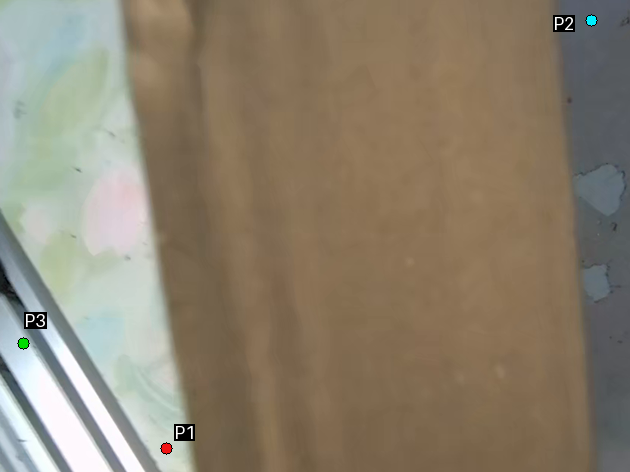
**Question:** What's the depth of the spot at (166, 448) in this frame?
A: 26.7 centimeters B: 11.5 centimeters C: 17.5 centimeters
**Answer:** A

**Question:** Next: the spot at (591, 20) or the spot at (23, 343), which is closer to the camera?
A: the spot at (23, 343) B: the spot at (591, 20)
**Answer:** B

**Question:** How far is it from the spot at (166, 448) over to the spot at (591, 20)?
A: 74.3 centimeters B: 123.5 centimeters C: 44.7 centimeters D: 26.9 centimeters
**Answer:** D

